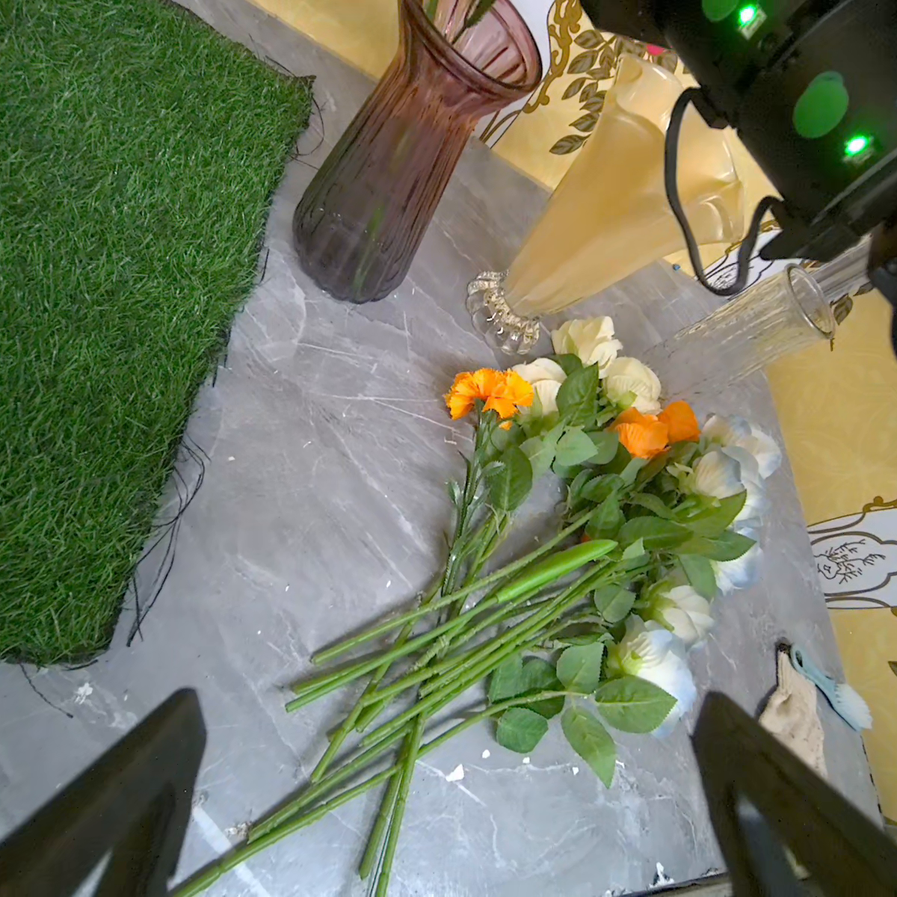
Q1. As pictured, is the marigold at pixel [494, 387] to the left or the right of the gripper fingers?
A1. right

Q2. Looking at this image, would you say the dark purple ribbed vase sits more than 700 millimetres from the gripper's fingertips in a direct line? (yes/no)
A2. No

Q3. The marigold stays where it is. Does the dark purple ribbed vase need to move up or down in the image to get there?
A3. down

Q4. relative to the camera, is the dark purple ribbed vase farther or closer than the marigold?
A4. closer

